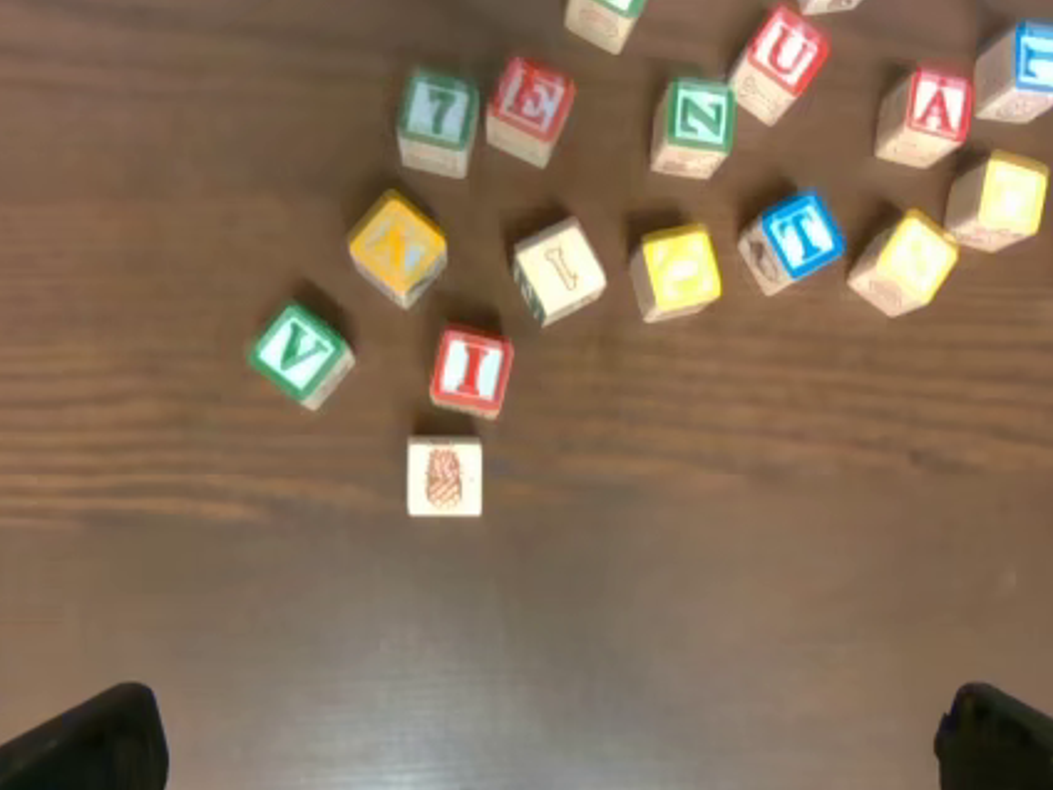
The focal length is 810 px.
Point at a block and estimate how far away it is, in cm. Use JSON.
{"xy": [900, 272], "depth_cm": 36.1}
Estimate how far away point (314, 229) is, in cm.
36.3
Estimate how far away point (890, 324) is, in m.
0.391
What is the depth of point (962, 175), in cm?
39.9
